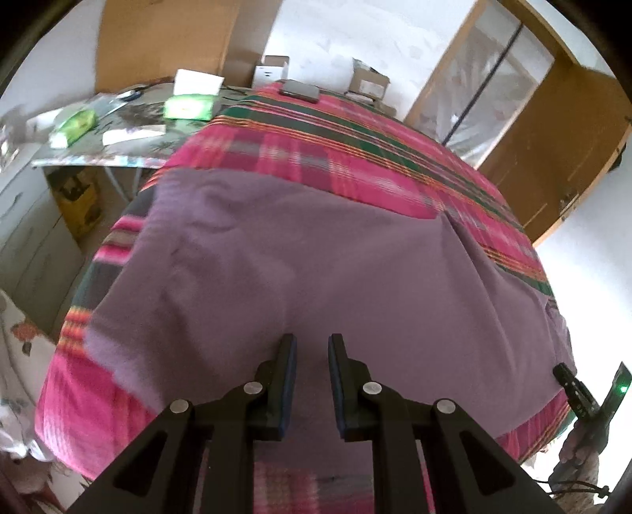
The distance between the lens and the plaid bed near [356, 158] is 28.2 centimeters.
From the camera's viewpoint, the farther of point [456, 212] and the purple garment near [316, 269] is point [456, 212].
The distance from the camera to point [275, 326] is 11.6 centimeters.
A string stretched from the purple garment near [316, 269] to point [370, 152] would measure 25.7 centimeters.
